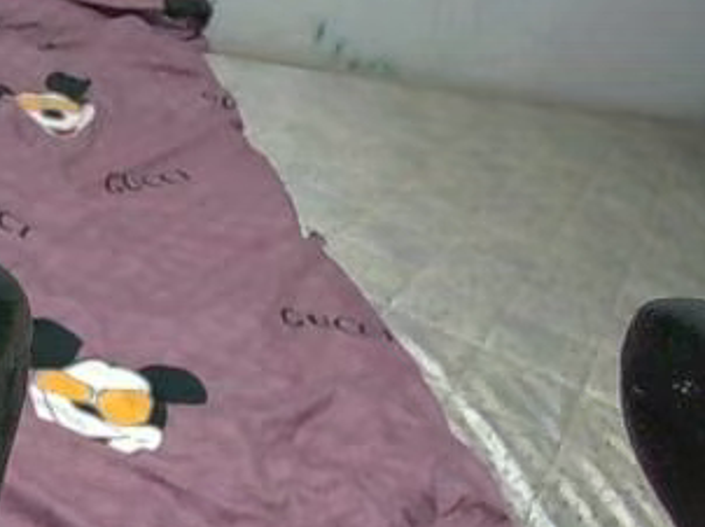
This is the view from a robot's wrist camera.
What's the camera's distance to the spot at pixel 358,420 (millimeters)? 701mm.
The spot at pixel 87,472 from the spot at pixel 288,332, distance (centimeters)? 24.2cm.
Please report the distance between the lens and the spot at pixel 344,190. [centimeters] 112.3cm.
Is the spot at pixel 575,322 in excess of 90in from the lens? No.
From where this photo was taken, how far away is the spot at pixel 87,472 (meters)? 0.570m.
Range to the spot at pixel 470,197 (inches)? 48.1in.
